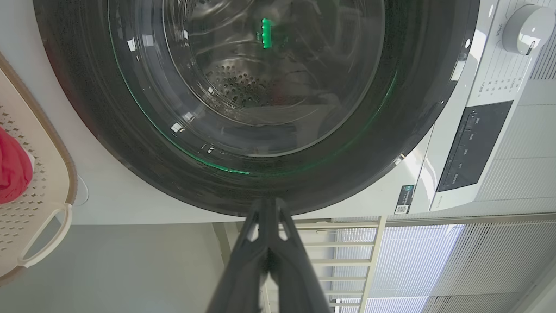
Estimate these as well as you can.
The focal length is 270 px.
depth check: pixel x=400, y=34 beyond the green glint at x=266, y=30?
No

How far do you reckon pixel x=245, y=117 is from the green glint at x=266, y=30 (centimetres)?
13.2 cm

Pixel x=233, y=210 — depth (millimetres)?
424 mm

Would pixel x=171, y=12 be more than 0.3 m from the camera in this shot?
Yes

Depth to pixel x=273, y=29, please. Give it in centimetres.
38.9 cm

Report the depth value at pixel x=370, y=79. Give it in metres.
0.378 m

